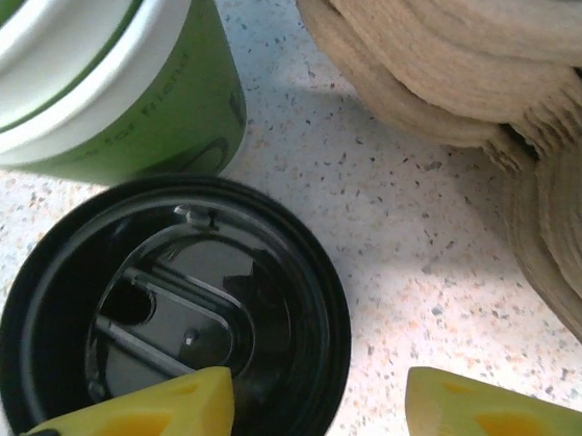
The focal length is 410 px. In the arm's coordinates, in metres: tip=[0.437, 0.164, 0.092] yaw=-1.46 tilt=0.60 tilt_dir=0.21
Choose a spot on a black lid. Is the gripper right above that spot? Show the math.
Black lid: at (173, 276)
Where the gripper would land: (322, 373)
Error right in the image ≈ -0.047 m
Error up in the image ≈ 0.026 m
Image right, in the arm's axes = (cos(yaw), sin(yaw)) = (cos(-1.46), sin(-1.46)) = (0.111, -0.994)
Image up, in the arm's axes = (-sin(yaw), cos(yaw)) = (0.994, 0.111)
Move = error right × image right + error up × image up = -0.047 × (0.111, -0.994) + 0.026 × (0.994, 0.111) = (0.021, 0.050) m
Goal = tip + move = (0.437, 0.164) + (0.021, 0.050) = (0.458, 0.214) m
Length of the move = √(0.021² + 0.050²) = 0.054 m
Lined up (within 0.02 m)? 0.054 ≥ 0.02, so no
